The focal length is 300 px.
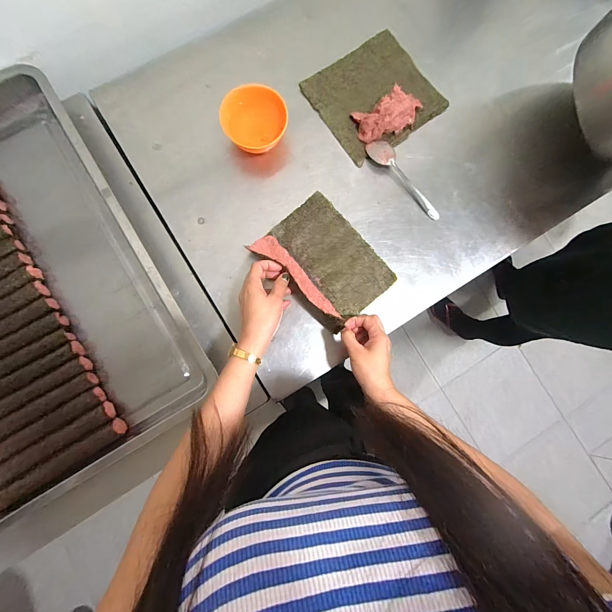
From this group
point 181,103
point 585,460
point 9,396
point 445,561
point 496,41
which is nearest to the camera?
point 445,561

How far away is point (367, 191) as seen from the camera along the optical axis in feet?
1.690

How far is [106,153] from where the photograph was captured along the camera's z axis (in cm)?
49.2

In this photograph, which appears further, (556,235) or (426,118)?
(556,235)

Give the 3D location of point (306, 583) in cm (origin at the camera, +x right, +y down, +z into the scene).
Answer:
(0.0, 14.1, 15.3)

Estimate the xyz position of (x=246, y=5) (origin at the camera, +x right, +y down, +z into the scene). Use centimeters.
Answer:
(-12.1, -60.7, 61.0)

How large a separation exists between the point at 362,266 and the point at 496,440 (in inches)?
48.62

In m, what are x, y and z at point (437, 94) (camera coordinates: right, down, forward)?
(0.232, -0.375, 0.534)

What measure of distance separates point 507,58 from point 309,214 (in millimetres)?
506

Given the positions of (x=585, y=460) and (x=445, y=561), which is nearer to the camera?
(x=445, y=561)

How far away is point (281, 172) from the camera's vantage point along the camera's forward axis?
1.720 ft

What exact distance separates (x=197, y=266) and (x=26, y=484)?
0.387 m

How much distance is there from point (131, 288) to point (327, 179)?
371mm

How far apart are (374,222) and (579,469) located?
1560mm

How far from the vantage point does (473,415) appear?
128.8 cm

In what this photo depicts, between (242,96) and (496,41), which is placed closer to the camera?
(242,96)

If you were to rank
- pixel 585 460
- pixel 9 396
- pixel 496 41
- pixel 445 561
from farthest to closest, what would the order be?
pixel 585 460, pixel 496 41, pixel 9 396, pixel 445 561

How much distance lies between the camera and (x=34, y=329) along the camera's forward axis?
44.7cm

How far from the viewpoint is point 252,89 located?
0.461 meters

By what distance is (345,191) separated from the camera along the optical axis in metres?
0.516

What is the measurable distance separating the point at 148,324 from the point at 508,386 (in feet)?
4.721

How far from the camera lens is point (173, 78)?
510 millimetres

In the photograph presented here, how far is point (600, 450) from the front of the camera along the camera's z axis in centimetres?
129.4
